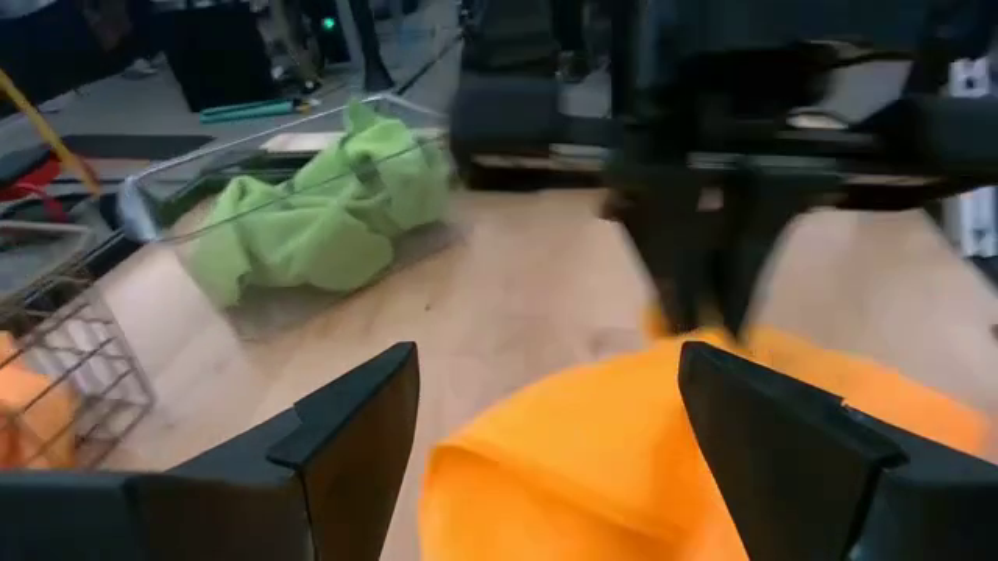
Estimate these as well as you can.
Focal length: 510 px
> From the tips of the fingers, how far forward along the approach axis is the green towel near 328,218? (Unit: m)
0.272 m forward.
> How far sideways must you move the gripper to be aligned with the green towel near 328,218? (Unit: m)
It comes to 0.141 m left.
